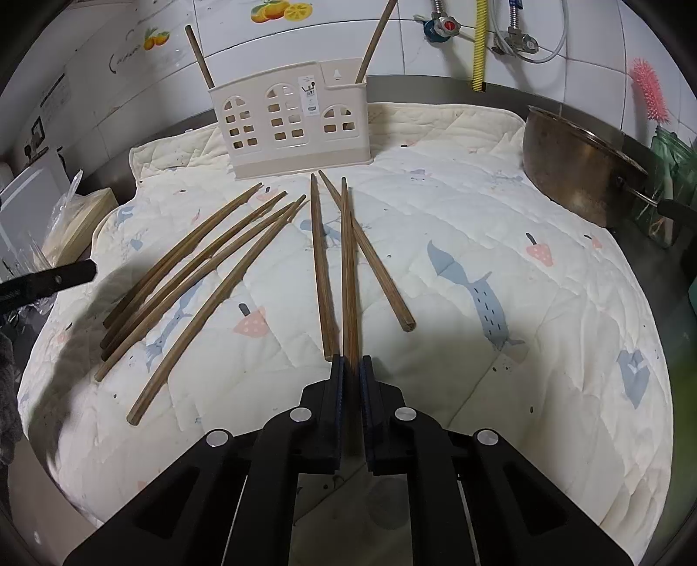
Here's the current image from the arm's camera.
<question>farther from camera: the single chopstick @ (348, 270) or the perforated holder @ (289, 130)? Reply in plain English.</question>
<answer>The perforated holder, I'd say.</answer>
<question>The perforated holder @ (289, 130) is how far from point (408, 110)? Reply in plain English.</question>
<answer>The distance is about 7.7 inches.</answer>
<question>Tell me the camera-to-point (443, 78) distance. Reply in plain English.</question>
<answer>Depth: 11.7 inches.</answer>
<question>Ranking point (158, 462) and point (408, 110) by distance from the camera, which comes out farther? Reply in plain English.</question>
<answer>I think point (408, 110).</answer>
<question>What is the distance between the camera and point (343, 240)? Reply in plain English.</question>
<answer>Somewhere near 7.7 inches.</answer>
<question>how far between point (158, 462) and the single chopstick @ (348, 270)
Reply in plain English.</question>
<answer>I'd say 6.6 inches.</answer>
